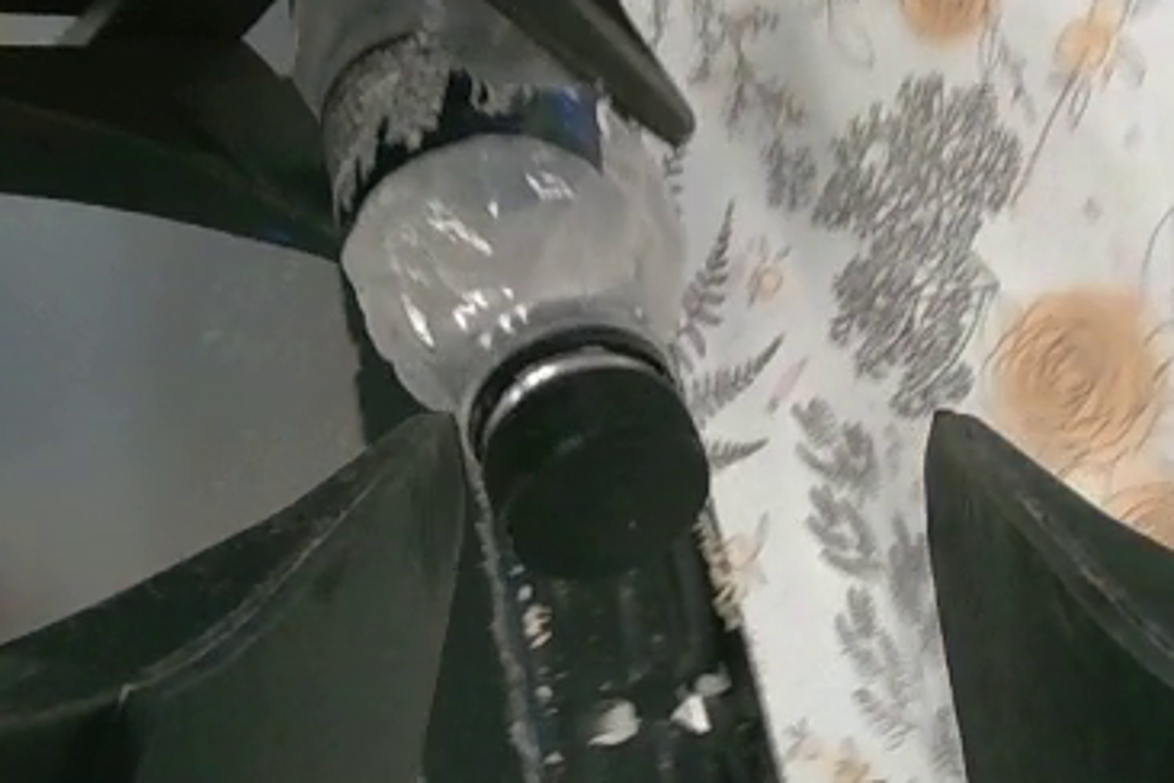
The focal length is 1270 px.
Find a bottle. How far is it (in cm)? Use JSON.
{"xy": [508, 216], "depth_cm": 18.5}
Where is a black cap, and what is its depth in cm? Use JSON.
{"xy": [595, 454], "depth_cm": 16.6}
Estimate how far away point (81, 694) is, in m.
0.069
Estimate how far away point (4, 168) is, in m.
0.194
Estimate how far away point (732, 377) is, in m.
0.346
